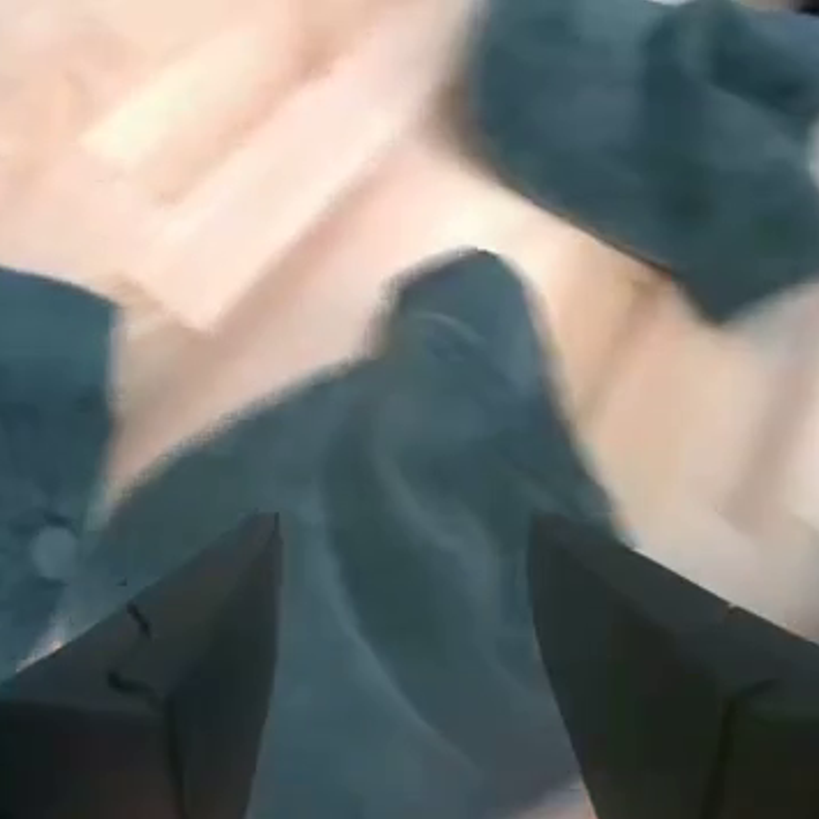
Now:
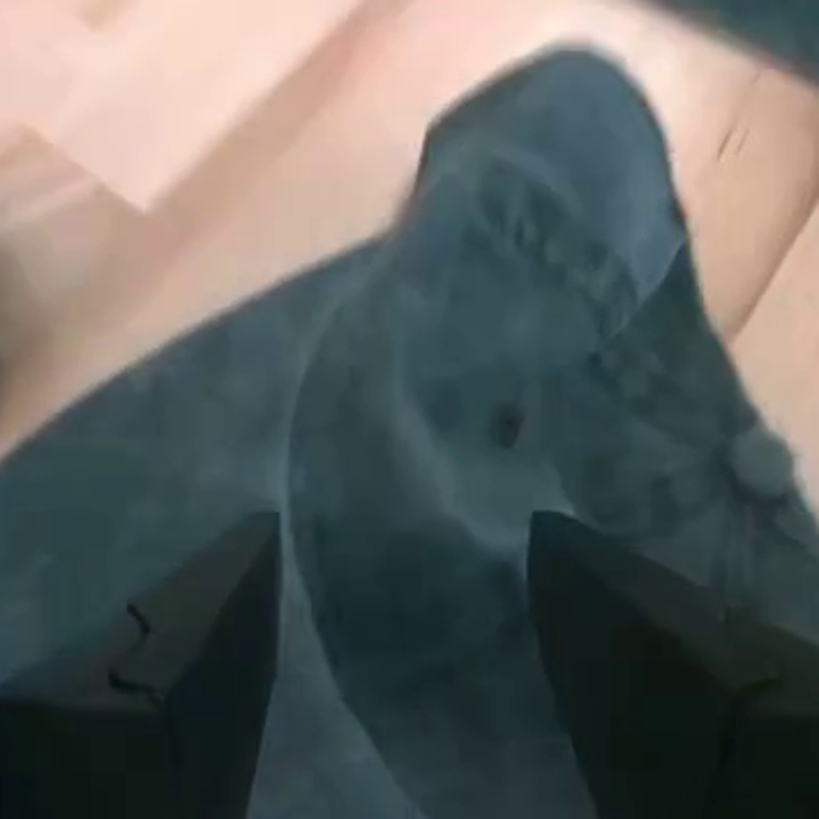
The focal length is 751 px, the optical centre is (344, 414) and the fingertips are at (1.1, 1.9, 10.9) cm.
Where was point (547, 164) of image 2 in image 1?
[468, 326]
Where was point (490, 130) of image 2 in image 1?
[435, 305]
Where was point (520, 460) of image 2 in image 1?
[452, 503]
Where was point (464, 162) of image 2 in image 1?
[422, 326]
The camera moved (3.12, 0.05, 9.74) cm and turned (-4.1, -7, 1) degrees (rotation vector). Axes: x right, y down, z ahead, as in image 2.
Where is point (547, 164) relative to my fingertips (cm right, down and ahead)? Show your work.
Match in image 1: (468, 326)
Lens distortion: small
Without the rotation = (468, 326) rotated by (4.1, 7, -1) degrees = (565, 265)
Disparity in y = 265 - 164 = 101 px
Pixels from centre = 265 - 414 = -149 px
Depth = (focal length * move down - pixels from centre * move ahead) / disparity = (751 * 0.05 - (-149) * 9.74) / 101 = (37.55 - (-1451.26)) / 101 = 1488.81 / 101 = 14.7 cm
Right of the camera = (x - centre x) * depth / focal length = (547 - 344) * 14.7 / 751 = 4.0 cm
Down from the camera = (y - centre y) * depth / focal length = (164 - 414) * 14.7 / 751 = -4.9 cm
Offset = (right, down, depth) - fingertips = (4.0, -4.9, 14.7) - (1.1, 1.9, 10.9) = (2.9, -6.8, 3.8) cm
Between the fingers? no
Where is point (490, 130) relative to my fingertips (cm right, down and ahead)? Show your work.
Match in image 1: (435, 305)
Lens distortion: small
Without the rotation = (435, 305) rotated by (4.1, 7, -1) degrees = (529, 244)
Disparity in y = 244 - 130 = 114 px
Pixels from centre = 244 - 414 = -170 px
Depth = (focal length * move down - pixels from centre * move ahead) / disparity = (751 * 0.05 - (-170) * 9.74) / 114 = (37.55 - (-1655.8)) / 114 = 1693.35 / 114 = 14.9 cm
Right of the camera = (x - centre x) * depth / focal length = (490 - 344) * 14.9 / 751 = 2.9 cm
Down from the camera = (y - centre y) * depth / focal length = (130 - 414) * 14.9 / 751 = -5.6 cm
Offset = (right, down, depth) - fingertips = (2.9, -5.6, 14.9) - (1.1, 1.9, 10.9) = (1.8, -7.5, 4.0) cm
Between the fingers? no
